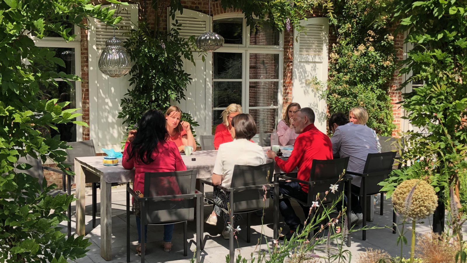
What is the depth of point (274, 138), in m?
5.844
